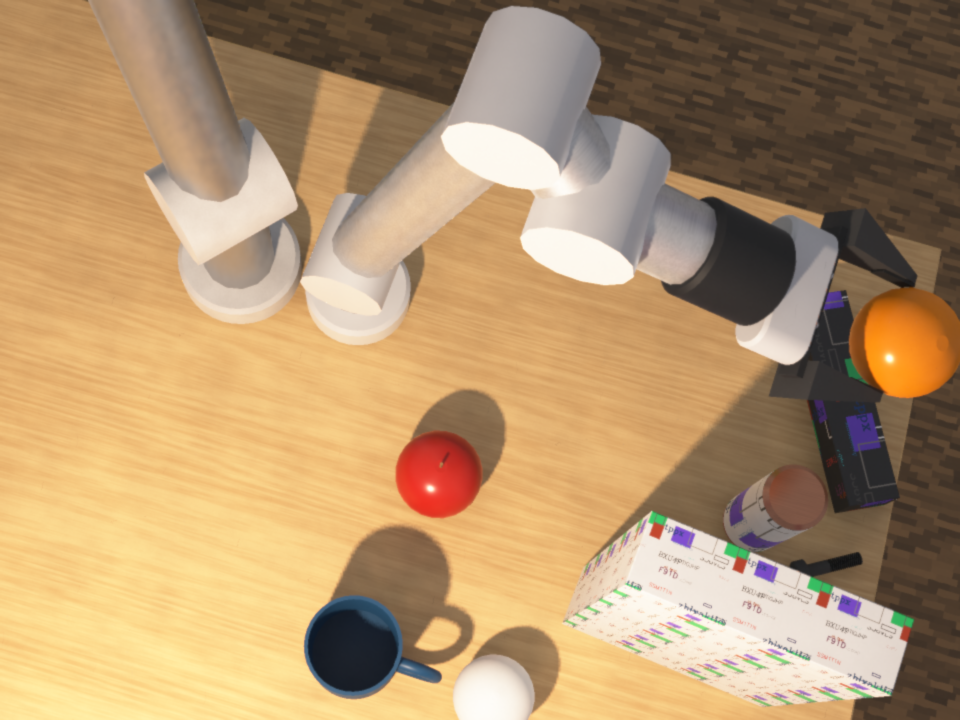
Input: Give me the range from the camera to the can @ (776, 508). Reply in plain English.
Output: I'd estimate 105.8 centimeters.
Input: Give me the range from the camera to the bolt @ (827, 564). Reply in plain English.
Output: I'd estimate 116.8 centimeters.
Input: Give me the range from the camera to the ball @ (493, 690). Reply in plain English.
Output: I'd estimate 106.9 centimeters.
